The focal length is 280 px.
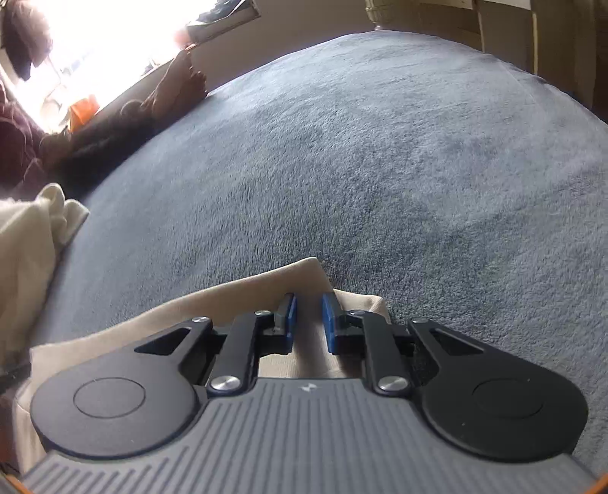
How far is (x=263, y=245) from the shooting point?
0.726 feet

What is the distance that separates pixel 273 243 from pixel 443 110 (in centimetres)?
23.0

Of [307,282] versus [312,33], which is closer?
[307,282]

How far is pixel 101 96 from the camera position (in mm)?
1326

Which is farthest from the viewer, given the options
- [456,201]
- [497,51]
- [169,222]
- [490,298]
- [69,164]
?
[497,51]

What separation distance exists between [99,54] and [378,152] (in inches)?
94.63

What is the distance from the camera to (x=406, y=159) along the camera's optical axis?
0.232 m

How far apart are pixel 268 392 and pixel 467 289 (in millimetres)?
133

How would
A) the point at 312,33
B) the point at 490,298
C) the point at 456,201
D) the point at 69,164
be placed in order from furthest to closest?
the point at 312,33
the point at 69,164
the point at 456,201
the point at 490,298

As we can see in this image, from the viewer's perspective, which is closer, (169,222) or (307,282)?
(307,282)

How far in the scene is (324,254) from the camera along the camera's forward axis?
19.5 cm

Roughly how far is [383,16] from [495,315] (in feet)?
2.726

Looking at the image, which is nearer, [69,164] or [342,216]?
[342,216]

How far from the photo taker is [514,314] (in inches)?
4.79

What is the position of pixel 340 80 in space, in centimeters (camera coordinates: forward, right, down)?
(39.8, 5.1, -24.0)

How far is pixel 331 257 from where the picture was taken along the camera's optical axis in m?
0.191

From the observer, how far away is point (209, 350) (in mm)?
79

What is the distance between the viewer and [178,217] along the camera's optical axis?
0.296 metres

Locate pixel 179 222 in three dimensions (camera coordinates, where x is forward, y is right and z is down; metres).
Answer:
(0.289, -0.141, -0.012)

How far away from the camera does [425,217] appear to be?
18.5 centimetres

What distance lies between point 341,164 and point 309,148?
0.172 feet

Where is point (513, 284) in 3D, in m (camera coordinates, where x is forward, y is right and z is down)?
(0.132, 0.119, 0.030)

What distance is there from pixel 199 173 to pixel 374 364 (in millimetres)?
342
